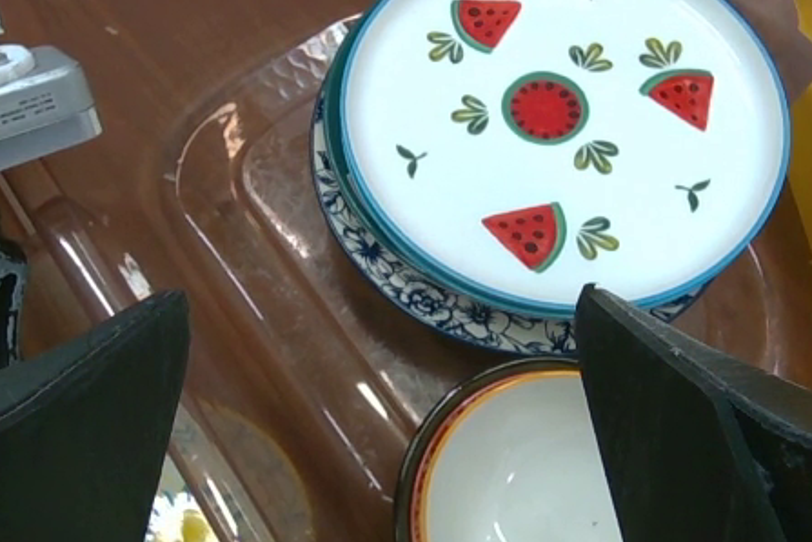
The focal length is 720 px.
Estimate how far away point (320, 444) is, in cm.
35.5
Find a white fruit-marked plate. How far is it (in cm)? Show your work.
Position in the image: (564, 117)
Edge pixels: (340, 127), (789, 127)
Span in the image = 789 - 340 = 449 px
Real span ~ 20.7 cm
Depth = focal length * real span / span in the image = 720 * 20.7 / 449 = 33.2 cm
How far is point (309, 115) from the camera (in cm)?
42.1
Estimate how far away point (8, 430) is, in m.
0.079
